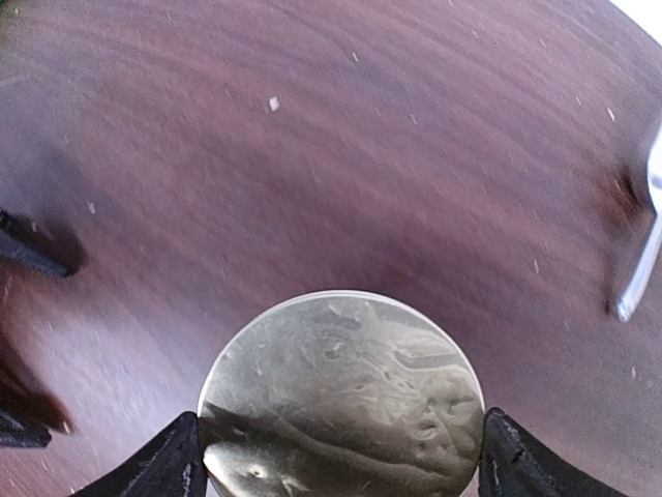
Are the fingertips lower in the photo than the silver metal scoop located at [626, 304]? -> yes
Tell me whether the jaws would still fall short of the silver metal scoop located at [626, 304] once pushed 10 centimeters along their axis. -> no
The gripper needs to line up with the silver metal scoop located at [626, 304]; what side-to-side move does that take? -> right 16.0 centimeters
